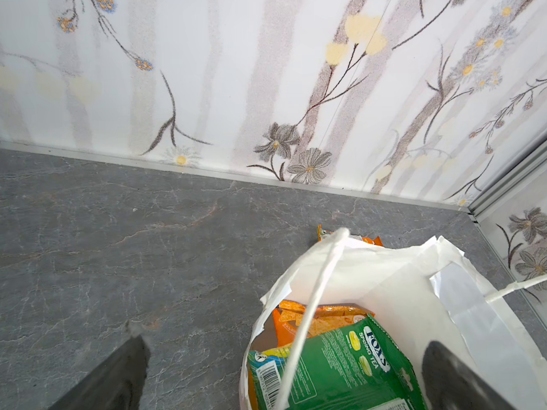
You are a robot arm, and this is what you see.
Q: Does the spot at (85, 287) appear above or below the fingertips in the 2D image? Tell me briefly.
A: In the 2D image, the spot at (85, 287) is above the fingertips.
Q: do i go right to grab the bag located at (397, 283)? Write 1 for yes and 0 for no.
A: 1
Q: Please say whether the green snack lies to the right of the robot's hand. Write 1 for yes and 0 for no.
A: 1
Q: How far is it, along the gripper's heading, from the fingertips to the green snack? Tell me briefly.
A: About 8.0 cm along the axis.
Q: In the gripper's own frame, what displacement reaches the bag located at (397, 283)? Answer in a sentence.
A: Move 12.1 cm to the right, 11.9 cm down and 15.6 cm forward.
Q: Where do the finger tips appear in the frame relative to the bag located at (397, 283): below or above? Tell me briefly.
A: In the frame, the finger tips are below the bag located at (397, 283).
